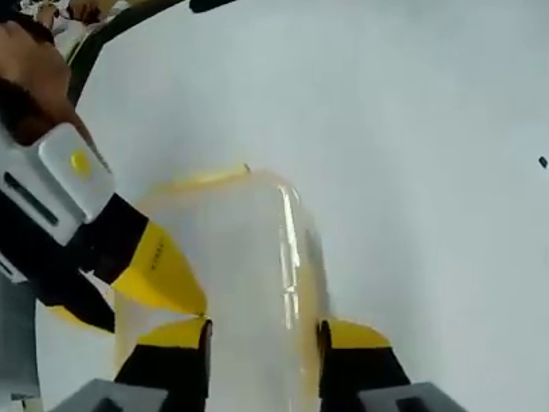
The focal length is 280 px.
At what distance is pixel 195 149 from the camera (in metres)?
0.27

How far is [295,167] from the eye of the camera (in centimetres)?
23.0

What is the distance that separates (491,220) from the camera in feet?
0.55

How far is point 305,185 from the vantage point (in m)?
0.22

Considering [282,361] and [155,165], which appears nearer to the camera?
[282,361]

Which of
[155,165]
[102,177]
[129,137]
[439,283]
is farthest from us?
[129,137]

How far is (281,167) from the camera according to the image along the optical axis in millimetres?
234

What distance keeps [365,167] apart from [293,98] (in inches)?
3.93

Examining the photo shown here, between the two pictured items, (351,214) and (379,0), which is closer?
(351,214)

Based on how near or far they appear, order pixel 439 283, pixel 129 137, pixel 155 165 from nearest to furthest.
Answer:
pixel 439 283 → pixel 155 165 → pixel 129 137

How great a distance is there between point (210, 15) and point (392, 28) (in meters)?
0.28

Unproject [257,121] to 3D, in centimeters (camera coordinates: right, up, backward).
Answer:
(-1.6, 7.9, -25.7)

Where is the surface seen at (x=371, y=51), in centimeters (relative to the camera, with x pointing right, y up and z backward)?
(10.5, 16.0, -25.4)

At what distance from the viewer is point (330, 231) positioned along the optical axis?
20.4 centimetres

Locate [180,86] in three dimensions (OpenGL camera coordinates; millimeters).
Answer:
(-115, 146, -312)

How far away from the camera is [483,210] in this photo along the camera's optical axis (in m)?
0.17

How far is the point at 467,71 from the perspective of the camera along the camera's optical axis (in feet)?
0.70

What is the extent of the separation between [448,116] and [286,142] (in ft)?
0.49

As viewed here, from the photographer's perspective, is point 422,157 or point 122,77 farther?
point 122,77

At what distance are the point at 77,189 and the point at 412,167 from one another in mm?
215

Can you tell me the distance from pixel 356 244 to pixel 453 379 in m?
0.13

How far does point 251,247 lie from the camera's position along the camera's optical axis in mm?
214

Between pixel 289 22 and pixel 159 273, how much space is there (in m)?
0.34
